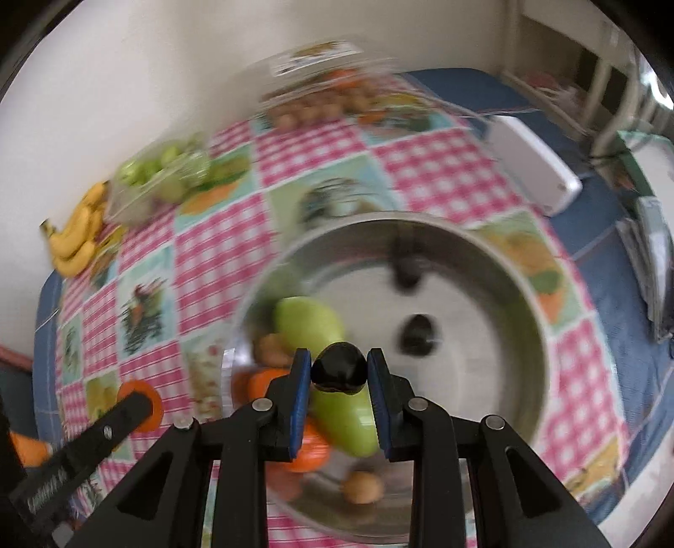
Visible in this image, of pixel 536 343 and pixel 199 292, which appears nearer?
pixel 536 343

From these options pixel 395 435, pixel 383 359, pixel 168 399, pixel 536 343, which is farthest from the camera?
pixel 168 399

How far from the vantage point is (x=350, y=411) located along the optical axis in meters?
0.137

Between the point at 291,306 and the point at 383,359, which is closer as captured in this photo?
the point at 383,359

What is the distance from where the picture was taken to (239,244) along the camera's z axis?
233 mm

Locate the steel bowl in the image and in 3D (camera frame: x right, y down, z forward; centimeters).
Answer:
(527,295), at (12.7, 0.4, 13.8)

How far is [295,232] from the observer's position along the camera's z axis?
8.86 inches

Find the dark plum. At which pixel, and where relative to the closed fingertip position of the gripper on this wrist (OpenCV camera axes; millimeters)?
(338, 367), offset (0, -3, -20)

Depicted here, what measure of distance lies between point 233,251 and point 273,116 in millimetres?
199

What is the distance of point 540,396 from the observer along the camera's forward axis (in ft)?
0.385

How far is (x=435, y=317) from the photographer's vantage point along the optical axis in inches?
6.99

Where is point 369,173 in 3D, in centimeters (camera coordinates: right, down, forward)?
(3.3, -11.3, 23.2)

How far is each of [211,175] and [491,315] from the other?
34.3 centimetres

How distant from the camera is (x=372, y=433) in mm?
135

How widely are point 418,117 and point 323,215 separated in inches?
7.15

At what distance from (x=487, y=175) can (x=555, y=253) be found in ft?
0.336

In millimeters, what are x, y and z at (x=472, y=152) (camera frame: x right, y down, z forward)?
(146, -148, 222)

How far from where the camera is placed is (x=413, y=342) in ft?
0.513

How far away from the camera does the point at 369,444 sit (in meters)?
0.133
